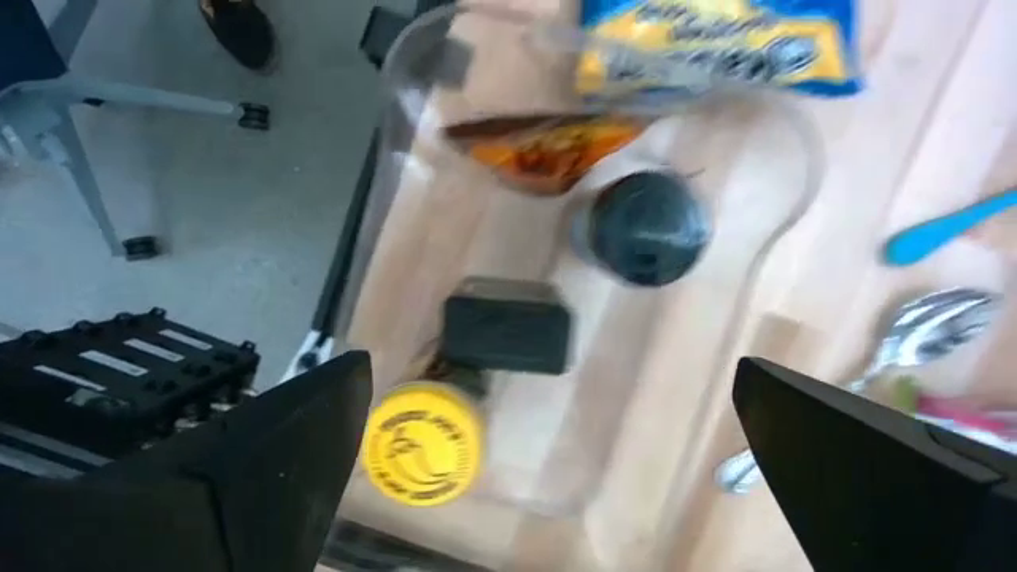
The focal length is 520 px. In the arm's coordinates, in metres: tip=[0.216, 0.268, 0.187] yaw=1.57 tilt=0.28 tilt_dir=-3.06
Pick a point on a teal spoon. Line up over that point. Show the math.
Teal spoon: at (916, 240)
Going straight down, the gripper lands at: (539, 309)
Error right in the picture ≈ 0.222 m
Error up in the picture ≈ 0.032 m
Picture right, in the arm's axes = (cos(yaw), sin(yaw)) = (cos(1.57), sin(1.57)) = (0.001, 1.000)
Picture up, in the arm's axes = (-sin(yaw), cos(yaw)) = (-1.000, 0.001)
Move = error right * picture right + error up * picture up = 0.222 * (0.001, 1.000) + 0.032 * (-1.000, 0.001) = (-0.032, 0.222) m
New position = tip + move = (0.216, 0.268) + (-0.032, 0.222) = (0.184, 0.490) m
Distance to move = sqrt((-0.032)^2 + 0.222^2) = 0.224 m
Lined up before the move (within 0.02 m)? 0.224 >= 0.02, so no
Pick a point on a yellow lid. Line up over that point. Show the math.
Yellow lid: at (421, 455)
Going straight down, the gripper lands at: (539, 309)
Error right in the picture ≈ -0.046 m
Error up in the picture ≈ -0.054 m
Picture right, in the arm's axes = (cos(yaw), sin(yaw)) = (cos(1.57), sin(1.57)) = (0.001, 1.000)
Picture up, in the arm's axes = (-sin(yaw), cos(yaw)) = (-1.000, 0.001)
Move = error right * picture right + error up * picture up = -0.046 * (0.001, 1.000) + (-0.054) * (-1.000, 0.001) = (0.054, -0.046) m
New position = tip + move = (0.216, 0.268) + (0.054, -0.046) = (0.270, 0.222) m
Distance to move = sqrt(0.054^2 + (-0.046)^2) = 0.071 m
Lined up before the move (within 0.02 m)? 0.071 >= 0.02, so no
